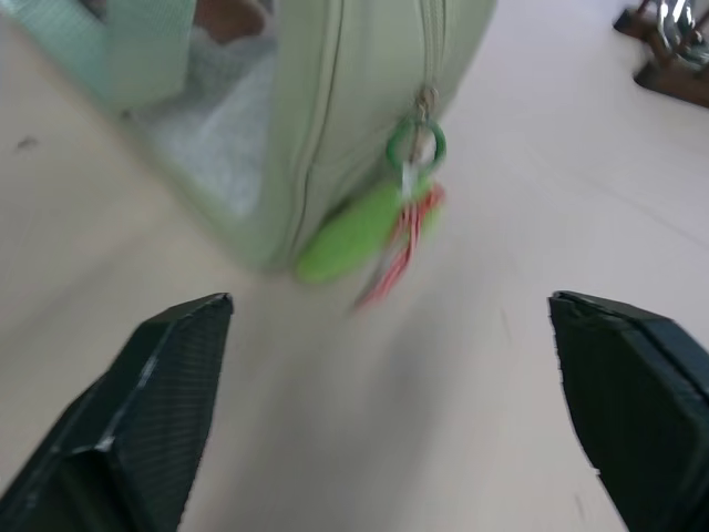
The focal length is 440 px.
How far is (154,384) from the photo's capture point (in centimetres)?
6.4

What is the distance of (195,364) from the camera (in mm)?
78

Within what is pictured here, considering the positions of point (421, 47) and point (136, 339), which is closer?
point (136, 339)

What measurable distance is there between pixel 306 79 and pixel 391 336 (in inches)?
4.51

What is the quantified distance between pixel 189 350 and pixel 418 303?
141 mm

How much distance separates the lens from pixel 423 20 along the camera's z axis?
14.4 centimetres

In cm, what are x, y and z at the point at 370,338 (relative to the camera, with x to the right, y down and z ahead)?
(0.8, 3.2, 19.1)

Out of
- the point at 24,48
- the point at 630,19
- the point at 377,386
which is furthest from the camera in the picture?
the point at 630,19

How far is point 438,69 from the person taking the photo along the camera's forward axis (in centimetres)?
15.8

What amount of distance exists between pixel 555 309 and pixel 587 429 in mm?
26

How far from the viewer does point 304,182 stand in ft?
0.466

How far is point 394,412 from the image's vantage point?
0.174 metres

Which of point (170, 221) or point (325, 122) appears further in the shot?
point (170, 221)

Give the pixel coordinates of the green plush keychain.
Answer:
(349, 232)

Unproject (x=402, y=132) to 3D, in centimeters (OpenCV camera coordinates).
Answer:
(1.9, -5.1, 16.6)

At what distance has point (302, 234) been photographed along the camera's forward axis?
17.5cm

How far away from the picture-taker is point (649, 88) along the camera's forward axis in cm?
41.9

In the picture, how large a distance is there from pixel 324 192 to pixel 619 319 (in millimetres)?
100
